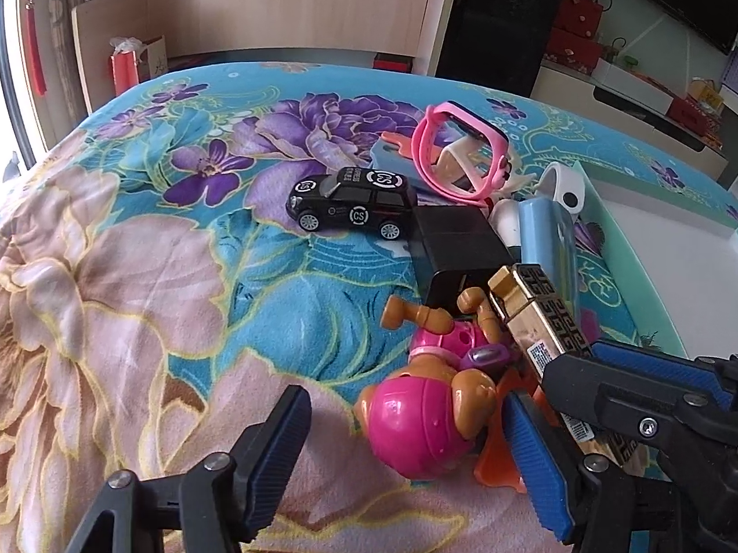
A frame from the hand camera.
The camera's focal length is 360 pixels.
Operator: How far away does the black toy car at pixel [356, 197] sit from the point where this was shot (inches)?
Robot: Around 7.0 in.
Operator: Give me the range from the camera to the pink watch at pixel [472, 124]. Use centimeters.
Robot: Depth: 17.7 cm.
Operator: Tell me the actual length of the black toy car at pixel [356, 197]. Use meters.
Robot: It's 0.067 m long.
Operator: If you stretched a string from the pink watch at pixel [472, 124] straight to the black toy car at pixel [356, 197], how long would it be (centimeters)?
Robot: About 7.6 cm.
